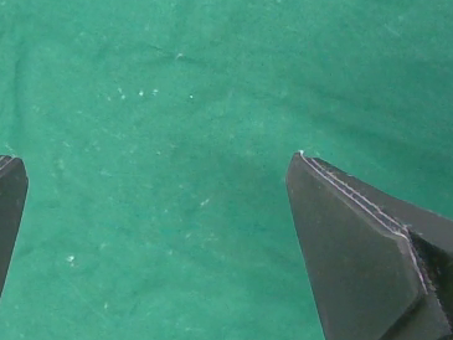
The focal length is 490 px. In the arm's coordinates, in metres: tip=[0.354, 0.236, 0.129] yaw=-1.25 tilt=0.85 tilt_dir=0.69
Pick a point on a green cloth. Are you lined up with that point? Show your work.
Green cloth: at (147, 0)
Spot straight below the gripper: (237, 113)
Error right in the picture ≈ -0.053 m
Error up in the picture ≈ 0.062 m
Picture right, in the arm's axes = (cos(yaw), sin(yaw)) = (cos(-1.25), sin(-1.25)) = (0.315, -0.949)
Picture up, in the arm's axes = (-sin(yaw), cos(yaw)) = (0.949, 0.315)
Move = error right × picture right + error up × picture up = -0.053 × (0.315, -0.949) + 0.062 × (0.949, 0.315) = (0.042, 0.070) m
New position = tip + move = (0.354, 0.236) + (0.042, 0.070) = (0.396, 0.306) m
Distance to move = √(0.042² + 0.070²) = 0.082 m
Lined up (within 0.02 m)? 0.082 ≥ 0.02, so no
